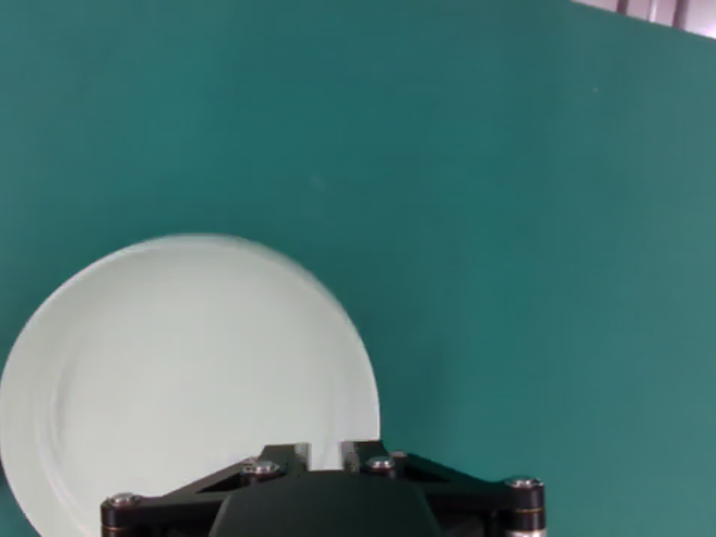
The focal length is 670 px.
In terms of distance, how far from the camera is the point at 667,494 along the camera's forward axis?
437 mm

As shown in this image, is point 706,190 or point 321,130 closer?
point 321,130

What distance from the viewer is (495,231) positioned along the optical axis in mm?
435

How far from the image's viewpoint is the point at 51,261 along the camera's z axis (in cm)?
39.3

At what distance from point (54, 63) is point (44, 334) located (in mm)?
166

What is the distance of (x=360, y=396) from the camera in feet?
1.253

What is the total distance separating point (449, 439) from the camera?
16.51 inches

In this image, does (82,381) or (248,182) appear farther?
(248,182)

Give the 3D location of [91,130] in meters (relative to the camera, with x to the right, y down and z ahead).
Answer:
(-0.161, -0.083, 0.402)

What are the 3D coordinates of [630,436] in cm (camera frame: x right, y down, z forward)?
(17.3, 10.7, 43.6)

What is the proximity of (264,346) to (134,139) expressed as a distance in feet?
0.488

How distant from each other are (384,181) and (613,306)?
169mm

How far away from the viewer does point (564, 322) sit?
436mm

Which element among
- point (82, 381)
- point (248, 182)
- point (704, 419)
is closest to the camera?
point (82, 381)

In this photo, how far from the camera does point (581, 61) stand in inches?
17.82

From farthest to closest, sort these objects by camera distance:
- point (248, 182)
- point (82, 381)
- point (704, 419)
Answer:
point (704, 419), point (248, 182), point (82, 381)

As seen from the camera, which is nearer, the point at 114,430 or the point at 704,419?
the point at 114,430

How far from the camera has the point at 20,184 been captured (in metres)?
0.394

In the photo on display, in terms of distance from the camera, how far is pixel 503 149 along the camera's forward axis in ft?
1.443

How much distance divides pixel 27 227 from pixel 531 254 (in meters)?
0.310

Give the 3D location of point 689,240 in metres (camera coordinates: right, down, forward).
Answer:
(0.217, -0.018, 0.454)

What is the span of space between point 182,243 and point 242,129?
0.087 meters

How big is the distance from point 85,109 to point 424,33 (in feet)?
0.712
